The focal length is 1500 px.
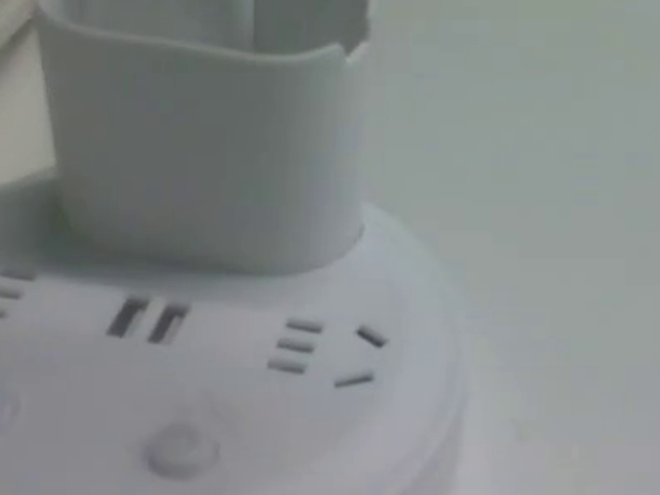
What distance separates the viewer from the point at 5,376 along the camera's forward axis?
30.8 cm

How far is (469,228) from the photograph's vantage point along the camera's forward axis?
1.311 ft

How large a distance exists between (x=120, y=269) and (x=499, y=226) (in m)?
0.111

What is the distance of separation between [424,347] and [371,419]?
24mm

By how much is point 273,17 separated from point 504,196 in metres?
0.115

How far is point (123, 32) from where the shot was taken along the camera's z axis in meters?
0.328

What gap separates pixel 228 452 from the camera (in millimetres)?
292

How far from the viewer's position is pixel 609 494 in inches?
12.90

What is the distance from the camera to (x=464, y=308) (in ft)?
1.229

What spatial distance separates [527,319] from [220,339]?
8.9cm

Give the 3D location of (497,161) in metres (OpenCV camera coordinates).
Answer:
(0.047, -0.024, 0.425)

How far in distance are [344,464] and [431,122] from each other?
6.61 inches

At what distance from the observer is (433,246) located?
15.47 inches

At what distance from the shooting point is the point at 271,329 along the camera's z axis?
319mm

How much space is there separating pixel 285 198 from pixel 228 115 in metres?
0.023

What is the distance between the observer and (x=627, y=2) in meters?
0.501

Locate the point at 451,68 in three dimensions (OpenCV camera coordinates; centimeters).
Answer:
(3.7, -5.5, 46.2)

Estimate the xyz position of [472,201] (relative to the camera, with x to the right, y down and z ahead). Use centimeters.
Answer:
(3.9, -1.2, 40.9)
